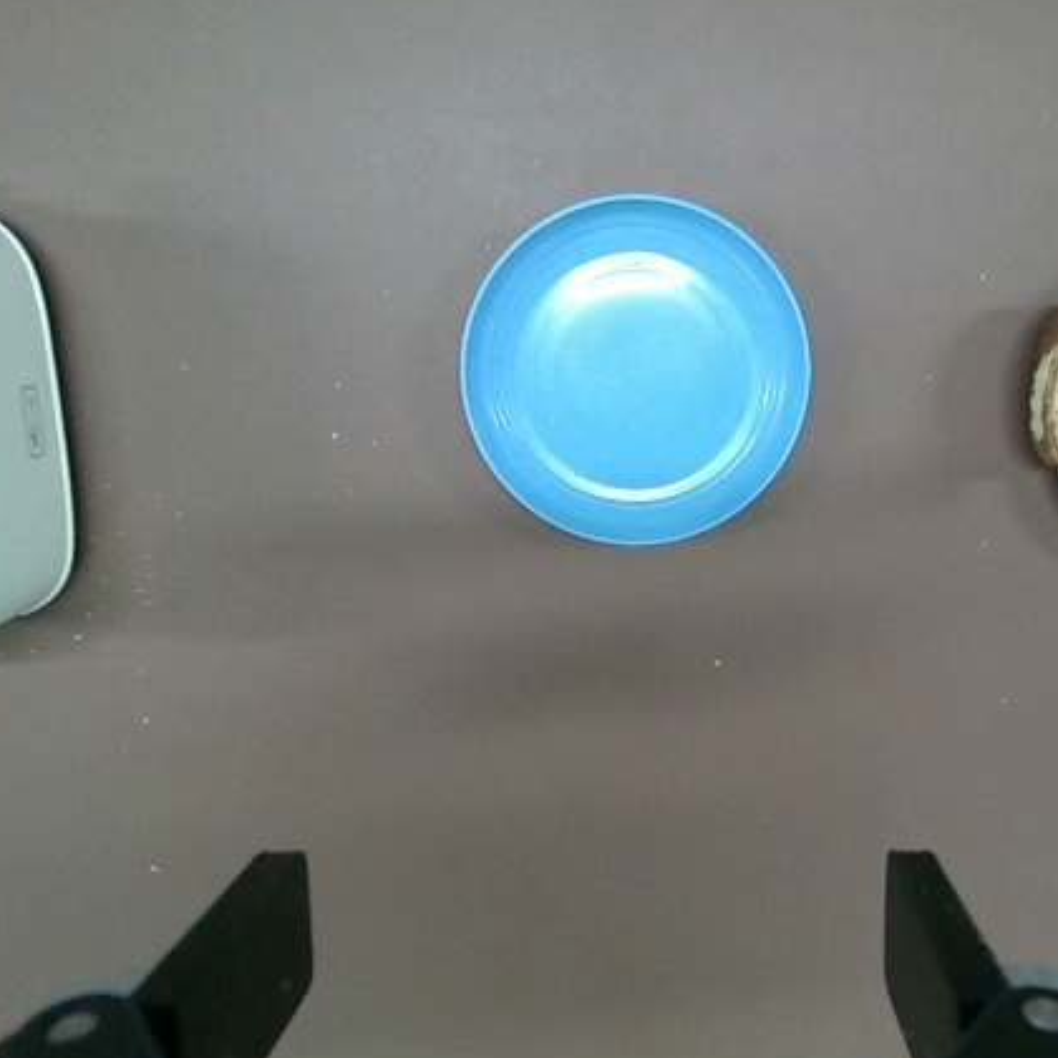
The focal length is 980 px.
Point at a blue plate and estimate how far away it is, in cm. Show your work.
Pixel: (636, 371)
Edge pixels: (462, 370), (809, 370)
Size in the image = 809 − 462 = 347 px
True size ≈ 19.9 cm
Distance from the camera = focal length × true size / size in the image = 980 × 19.9 / 347 = 56.2 cm
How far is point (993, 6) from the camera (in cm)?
55.4
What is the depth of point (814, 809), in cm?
64.4
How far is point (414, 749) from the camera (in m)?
0.61
